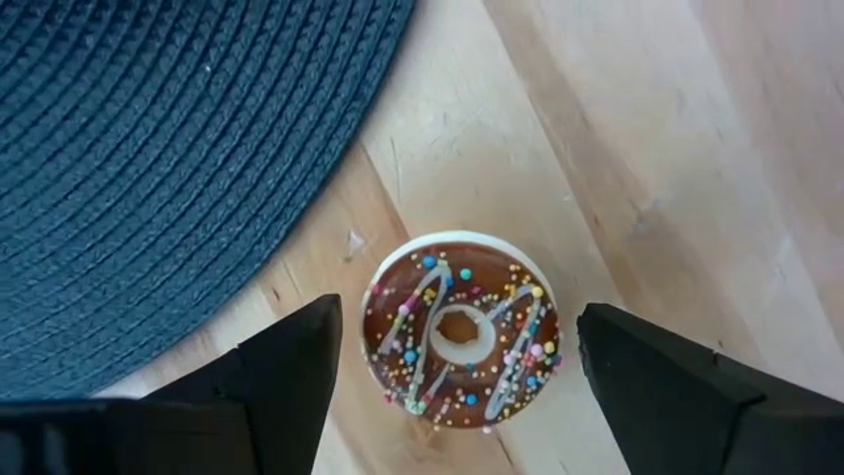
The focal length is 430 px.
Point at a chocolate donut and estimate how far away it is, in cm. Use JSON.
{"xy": [462, 322], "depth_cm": 10.5}
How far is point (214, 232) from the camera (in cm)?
11.5
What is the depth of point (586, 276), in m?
0.113
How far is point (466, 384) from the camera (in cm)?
9.9
